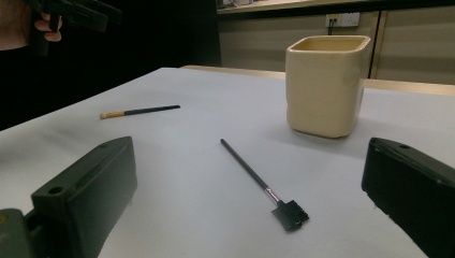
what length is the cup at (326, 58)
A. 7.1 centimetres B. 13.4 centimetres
B. 13.4 centimetres
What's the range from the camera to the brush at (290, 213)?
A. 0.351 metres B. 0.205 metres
B. 0.205 metres
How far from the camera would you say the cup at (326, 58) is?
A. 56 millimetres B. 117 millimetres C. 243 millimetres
C. 243 millimetres
